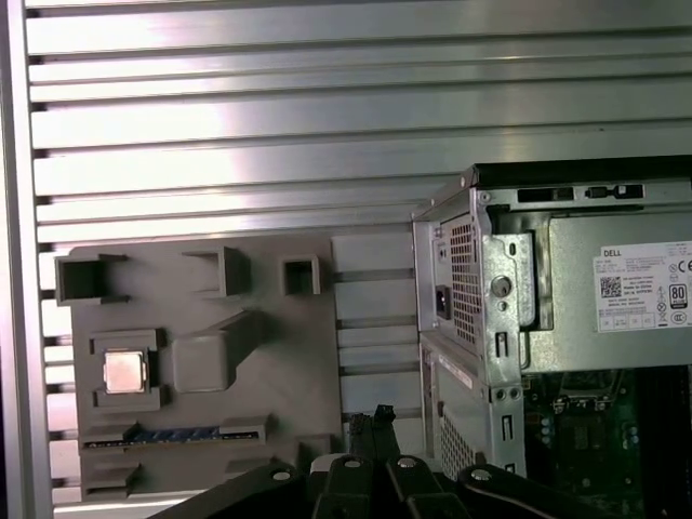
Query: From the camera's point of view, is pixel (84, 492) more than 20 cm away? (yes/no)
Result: yes
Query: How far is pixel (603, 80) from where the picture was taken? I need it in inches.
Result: That's 14.6 in.
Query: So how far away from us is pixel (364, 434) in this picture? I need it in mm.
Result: I'd say 147 mm.
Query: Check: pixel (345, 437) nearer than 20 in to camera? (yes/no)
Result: yes
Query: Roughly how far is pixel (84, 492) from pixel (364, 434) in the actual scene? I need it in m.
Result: About 0.303 m, straight-line.
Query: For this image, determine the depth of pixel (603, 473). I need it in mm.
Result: About 352 mm from the camera.
